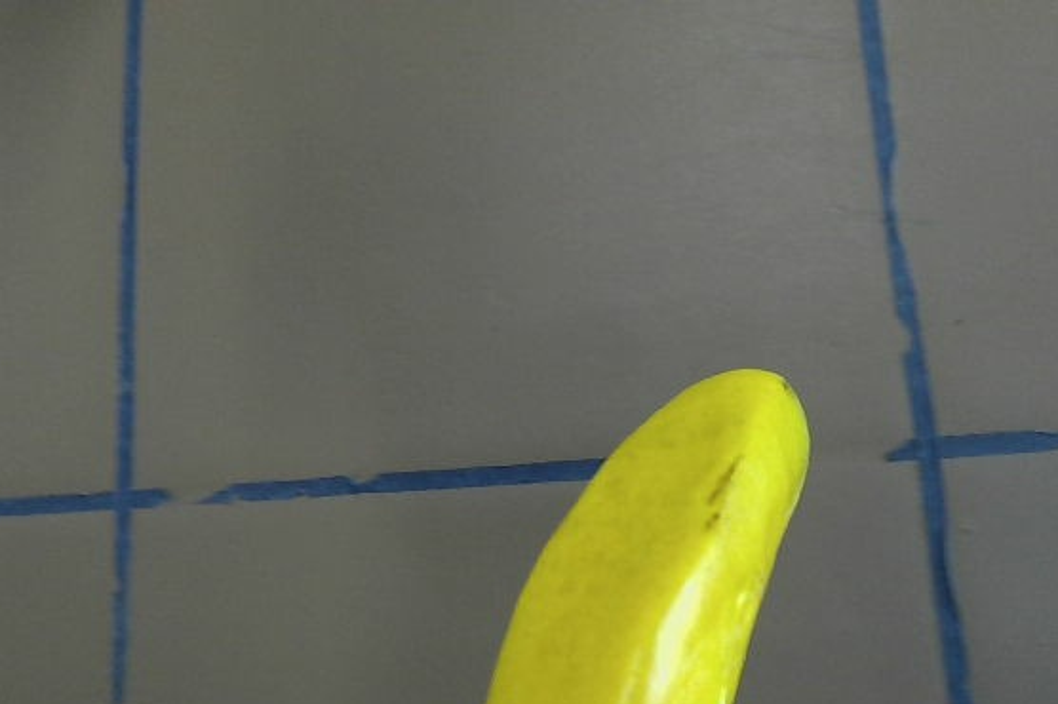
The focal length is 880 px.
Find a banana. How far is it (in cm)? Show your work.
Position in the image: (625, 647)
Endpoints: (515, 612), (738, 675)
Size in the image = √((738 - 515)² + (675 - 612)²) = 232 px
Physical size ≈ 3.8 cm
Distance = focal length · physical size / size in the image = 880 · 3.8 / 232 = 14.4 cm
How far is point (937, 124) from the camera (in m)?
0.419
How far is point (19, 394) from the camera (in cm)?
48.5
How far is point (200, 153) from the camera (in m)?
0.491
